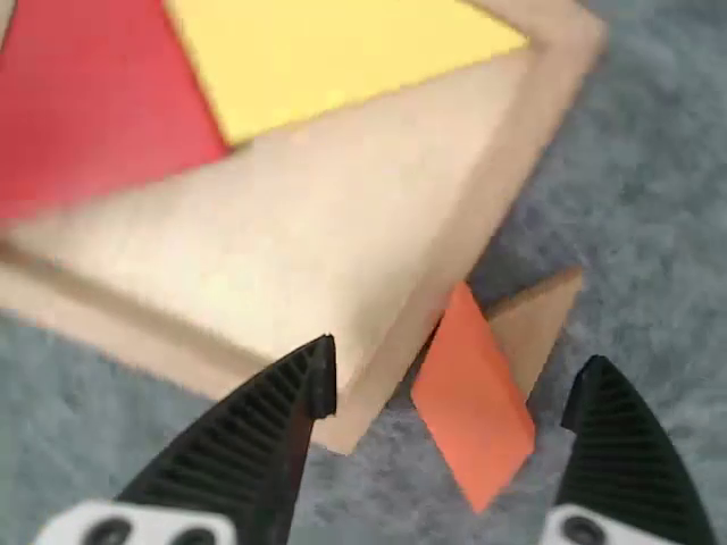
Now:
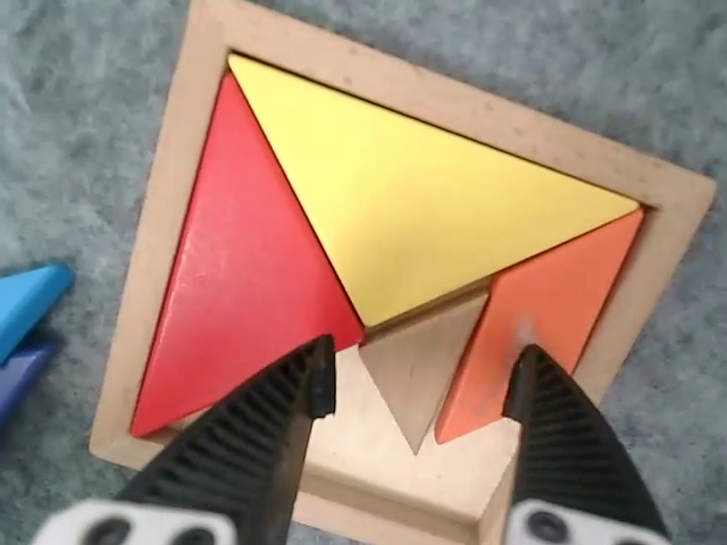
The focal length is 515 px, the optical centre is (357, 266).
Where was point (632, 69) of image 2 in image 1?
out of view
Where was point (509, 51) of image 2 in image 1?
out of view
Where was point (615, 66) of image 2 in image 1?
out of view
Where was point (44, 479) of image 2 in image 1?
out of view
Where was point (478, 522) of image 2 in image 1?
hidden
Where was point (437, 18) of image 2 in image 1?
out of view
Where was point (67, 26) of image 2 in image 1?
out of view
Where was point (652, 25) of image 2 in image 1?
out of view
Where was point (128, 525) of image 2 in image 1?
on the gripper
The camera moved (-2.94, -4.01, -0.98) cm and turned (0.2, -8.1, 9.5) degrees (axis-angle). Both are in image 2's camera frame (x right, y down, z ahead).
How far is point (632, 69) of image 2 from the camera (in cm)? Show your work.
Same point in image 1: out of view, so can't triangulate
Depth ≈ 12.0 cm
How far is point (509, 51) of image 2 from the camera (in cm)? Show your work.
Same point in image 1: out of view, so can't triangulate
Depth ≈ 12.0 cm
